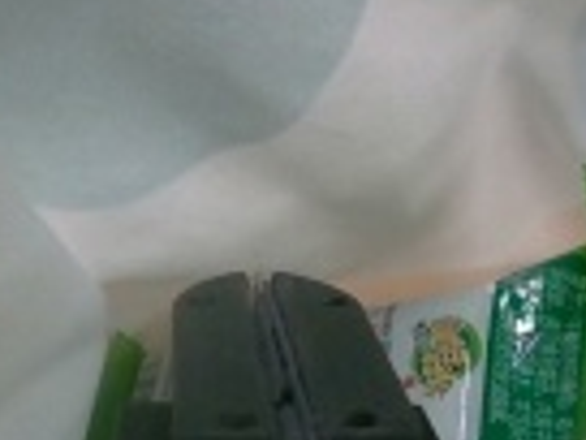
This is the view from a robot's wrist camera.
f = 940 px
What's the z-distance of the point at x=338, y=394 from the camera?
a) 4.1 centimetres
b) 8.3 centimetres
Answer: b
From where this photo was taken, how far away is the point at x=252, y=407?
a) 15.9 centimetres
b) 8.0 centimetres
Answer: b
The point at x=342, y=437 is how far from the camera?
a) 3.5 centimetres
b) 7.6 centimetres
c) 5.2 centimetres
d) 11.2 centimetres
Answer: b
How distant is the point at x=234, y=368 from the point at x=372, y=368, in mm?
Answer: 13 millimetres
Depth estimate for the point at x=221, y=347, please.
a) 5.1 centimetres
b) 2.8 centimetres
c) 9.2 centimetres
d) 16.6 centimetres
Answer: c
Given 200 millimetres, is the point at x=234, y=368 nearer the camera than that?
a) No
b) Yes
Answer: b
